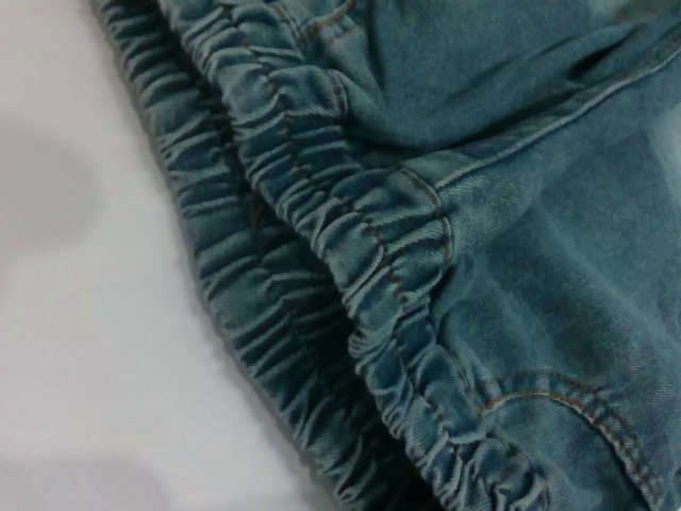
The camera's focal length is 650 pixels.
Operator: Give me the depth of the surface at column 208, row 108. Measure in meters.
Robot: Its depth is about 0.183 m.
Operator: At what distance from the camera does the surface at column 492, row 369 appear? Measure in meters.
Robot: I'd estimate 0.217 m.
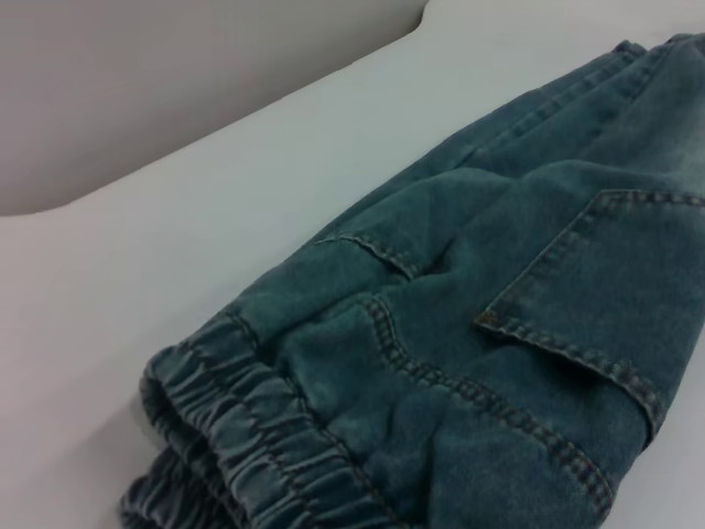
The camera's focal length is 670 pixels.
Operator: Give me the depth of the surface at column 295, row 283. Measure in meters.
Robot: Its depth is about 0.284 m.
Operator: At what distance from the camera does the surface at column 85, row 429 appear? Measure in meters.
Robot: I'd estimate 0.275 m.
